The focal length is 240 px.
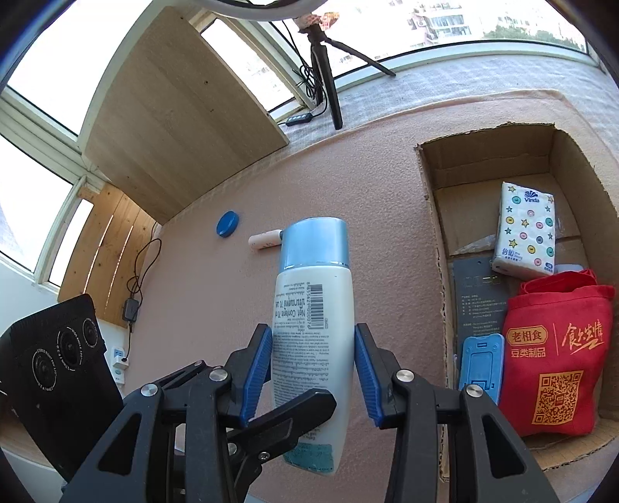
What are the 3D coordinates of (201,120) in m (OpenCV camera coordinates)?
(-0.224, -0.301, 0.382)

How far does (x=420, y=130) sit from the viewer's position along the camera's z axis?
10.29 inches

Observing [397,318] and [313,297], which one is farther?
[397,318]

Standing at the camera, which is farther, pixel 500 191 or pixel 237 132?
pixel 237 132

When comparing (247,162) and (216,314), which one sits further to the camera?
(247,162)

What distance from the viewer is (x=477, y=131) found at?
0.147m

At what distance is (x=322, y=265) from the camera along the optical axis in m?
0.119

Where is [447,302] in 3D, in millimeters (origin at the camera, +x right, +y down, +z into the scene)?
(91, 23, 140)

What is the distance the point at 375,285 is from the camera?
0.739 feet

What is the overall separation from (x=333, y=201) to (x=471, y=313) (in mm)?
211

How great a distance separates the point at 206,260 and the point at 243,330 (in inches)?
7.43

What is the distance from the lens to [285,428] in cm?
8.1

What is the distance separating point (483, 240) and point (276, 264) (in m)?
0.244

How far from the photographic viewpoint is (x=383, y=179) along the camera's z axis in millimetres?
266

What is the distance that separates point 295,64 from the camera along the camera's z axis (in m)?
0.349

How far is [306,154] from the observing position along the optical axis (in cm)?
37.3

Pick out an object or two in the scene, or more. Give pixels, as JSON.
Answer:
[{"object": "cardboard box", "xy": [437, 217]}]

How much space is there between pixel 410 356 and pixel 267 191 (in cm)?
33.5
